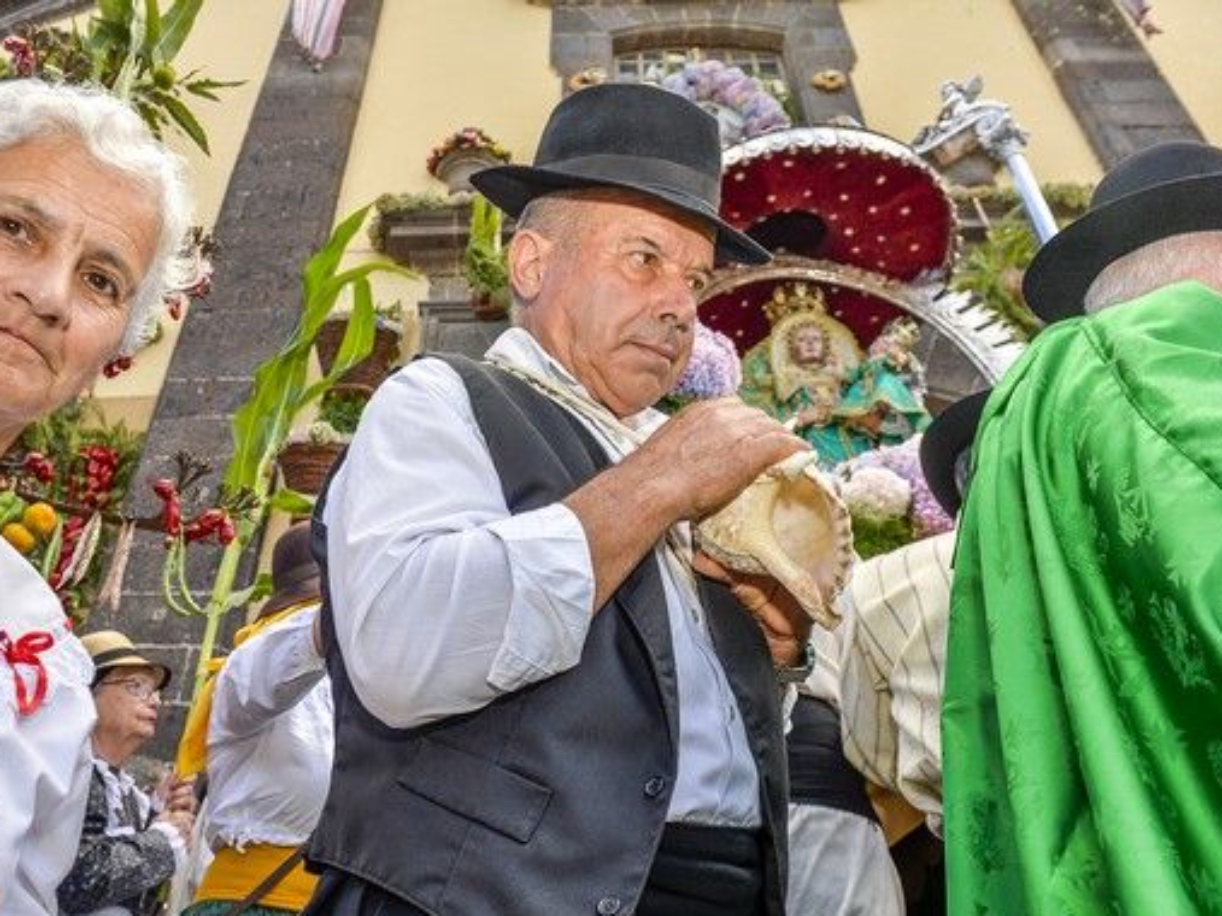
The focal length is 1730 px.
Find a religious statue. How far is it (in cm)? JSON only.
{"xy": [830, 379], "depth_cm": 446.1}
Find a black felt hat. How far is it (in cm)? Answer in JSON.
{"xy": [627, 157], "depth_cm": 173.3}
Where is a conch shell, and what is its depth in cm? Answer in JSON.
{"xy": [786, 533], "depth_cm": 153.3}
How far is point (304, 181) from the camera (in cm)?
579.2
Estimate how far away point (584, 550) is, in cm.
137.7
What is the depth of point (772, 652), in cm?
159.5
